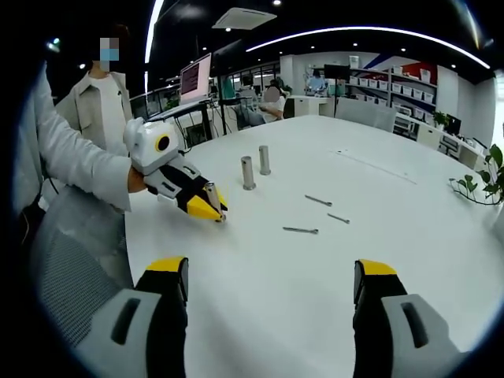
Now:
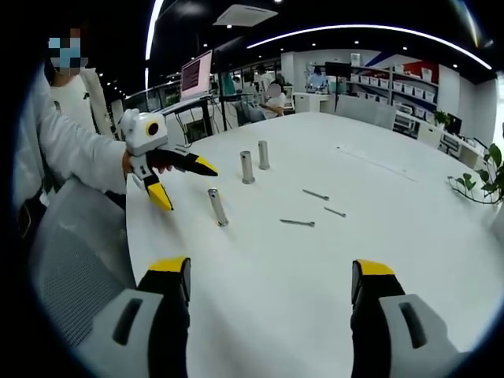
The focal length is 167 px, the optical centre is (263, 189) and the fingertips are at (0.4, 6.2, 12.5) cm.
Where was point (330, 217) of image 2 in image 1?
[333, 223]
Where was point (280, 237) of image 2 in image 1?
[283, 244]
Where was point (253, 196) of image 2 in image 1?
[255, 202]
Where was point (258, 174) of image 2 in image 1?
[259, 180]
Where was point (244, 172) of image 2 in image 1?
[245, 178]
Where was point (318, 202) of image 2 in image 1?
[321, 208]
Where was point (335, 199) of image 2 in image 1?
[338, 204]
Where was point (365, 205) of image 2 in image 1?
[368, 210]
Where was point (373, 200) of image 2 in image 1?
[375, 204]
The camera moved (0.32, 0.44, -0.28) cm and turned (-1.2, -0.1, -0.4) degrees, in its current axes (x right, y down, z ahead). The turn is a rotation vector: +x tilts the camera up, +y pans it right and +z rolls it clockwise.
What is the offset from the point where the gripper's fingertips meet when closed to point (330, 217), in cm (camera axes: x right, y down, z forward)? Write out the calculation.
Match in image 1: (333, 223)
Lens distortion: small
Without the rotation = (333, 223) rotated by (1.2, 0.1, 0.4) degrees = (333, 220)
Shift in x = 333 - 330 = 3 px, too small to triangulate
Estimated depth ≈ 24.4 cm
Right of the camera ≈ 10.5 cm
Down from the camera ≈ 4.4 cm
From the fingertips = (right, down, depth) - fingertips = (10.5, 4.4, 24.4) - (0.4, 6.2, 12.5) = (10.1, -1.8, 11.9) cm
Between the fingers? no
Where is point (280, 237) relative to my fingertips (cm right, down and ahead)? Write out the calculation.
Match in image 1: (283, 244)
Lens distortion: small
Without the rotation = (283, 244) rotated by (1.2, 0.1, 0.4) degrees = (283, 240)
Shift in x = 283 - 280 = 3 px, too small to triangulate
Estimated depth ≈ 22.2 cm
Right of the camera ≈ 2.4 cm
Down from the camera ≈ 6.6 cm
From the fingertips = (right, down, depth) - fingertips = (2.4, 6.6, 22.2) - (0.4, 6.2, 12.5) = (2.0, 0.4, 9.7) cm
Between the fingers? no
